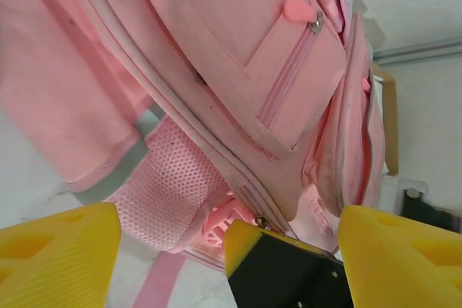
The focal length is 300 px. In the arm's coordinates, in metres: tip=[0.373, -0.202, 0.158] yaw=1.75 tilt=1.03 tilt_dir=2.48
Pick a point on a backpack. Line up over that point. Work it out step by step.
Backpack: at (212, 43)
Where the gripper would land: (89, 192)
Gap right in the picture ≈ 0.032 m
Gap up in the picture ≈ 0.076 m
Picture right, in the arm's axes = (cos(yaw), sin(yaw)) = (cos(1.75), sin(1.75)) = (-0.178, 0.984)
Picture up, in the arm's axes = (-sin(yaw), cos(yaw)) = (-0.984, -0.178)
Move = gap right × picture right + gap up × picture up = 0.032 × (-0.178, 0.984) + 0.076 × (-0.984, -0.178) = (-0.080, 0.018) m
Target = tip + move = (0.373, -0.202) + (-0.080, 0.018) = (0.293, -0.184) m
Distance to move = √((-0.080)² + 0.018²) = 0.082 m
Lined up before moving (within 0.02 m)? 0.082 ≥ 0.02, so no
